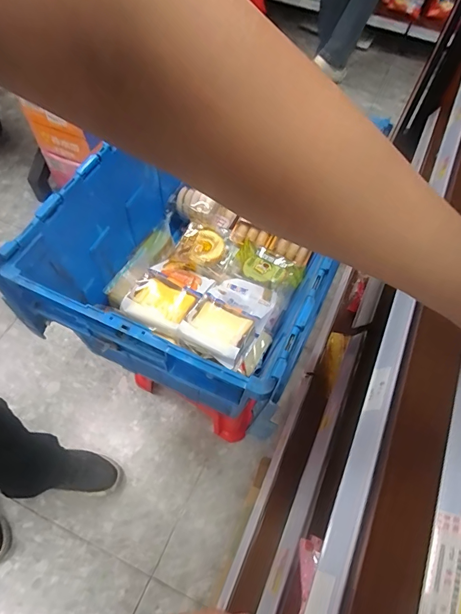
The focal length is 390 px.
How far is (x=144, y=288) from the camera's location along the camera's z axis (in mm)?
733

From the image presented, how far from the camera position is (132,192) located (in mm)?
749

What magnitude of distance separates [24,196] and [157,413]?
1.146 m

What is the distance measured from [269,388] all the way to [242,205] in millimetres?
280

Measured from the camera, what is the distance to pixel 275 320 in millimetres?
783

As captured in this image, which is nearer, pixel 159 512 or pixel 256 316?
pixel 256 316

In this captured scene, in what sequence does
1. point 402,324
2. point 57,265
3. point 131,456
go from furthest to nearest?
point 131,456 > point 57,265 > point 402,324

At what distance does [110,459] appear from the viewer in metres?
1.096

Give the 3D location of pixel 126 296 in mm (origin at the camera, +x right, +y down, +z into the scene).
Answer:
(-194, -16, 715)

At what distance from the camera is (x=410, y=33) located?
7.423 feet

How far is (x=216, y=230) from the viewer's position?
85.5 centimetres

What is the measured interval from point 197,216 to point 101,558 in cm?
90.9

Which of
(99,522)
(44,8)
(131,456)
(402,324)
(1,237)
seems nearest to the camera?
(44,8)

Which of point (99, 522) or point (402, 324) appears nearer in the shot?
point (402, 324)

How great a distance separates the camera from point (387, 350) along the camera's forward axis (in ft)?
1.623

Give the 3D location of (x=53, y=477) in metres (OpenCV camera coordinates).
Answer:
(-0.456, 0.441, 0.960)

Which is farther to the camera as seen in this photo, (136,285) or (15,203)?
(15,203)

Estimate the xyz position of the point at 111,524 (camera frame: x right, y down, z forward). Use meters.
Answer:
(-0.323, 0.594, 1.012)

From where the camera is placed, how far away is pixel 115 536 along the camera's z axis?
39.48 inches

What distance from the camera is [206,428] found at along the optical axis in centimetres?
117.6

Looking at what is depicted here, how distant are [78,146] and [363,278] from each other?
1067 millimetres

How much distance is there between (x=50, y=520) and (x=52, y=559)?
9.7cm

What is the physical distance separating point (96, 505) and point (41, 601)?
242 mm
